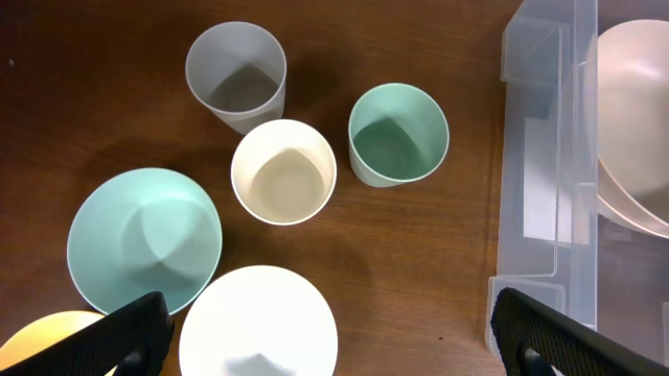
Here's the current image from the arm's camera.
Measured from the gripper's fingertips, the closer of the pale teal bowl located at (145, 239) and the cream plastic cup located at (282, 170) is the cream plastic cup.
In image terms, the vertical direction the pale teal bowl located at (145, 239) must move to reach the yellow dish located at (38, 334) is down.
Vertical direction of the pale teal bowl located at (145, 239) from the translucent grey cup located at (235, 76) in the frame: down
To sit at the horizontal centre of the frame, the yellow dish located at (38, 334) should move right.
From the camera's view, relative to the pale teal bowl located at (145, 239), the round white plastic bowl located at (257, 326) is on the right.
